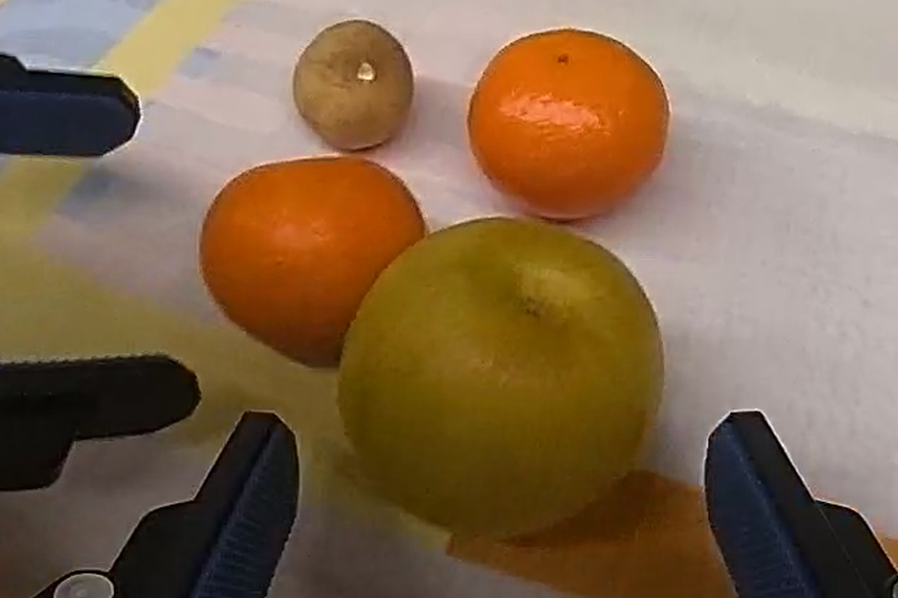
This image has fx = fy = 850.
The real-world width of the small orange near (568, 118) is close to 3.8 cm.
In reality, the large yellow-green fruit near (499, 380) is 4.4 cm wide.
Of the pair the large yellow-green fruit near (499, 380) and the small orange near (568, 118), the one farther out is the small orange.
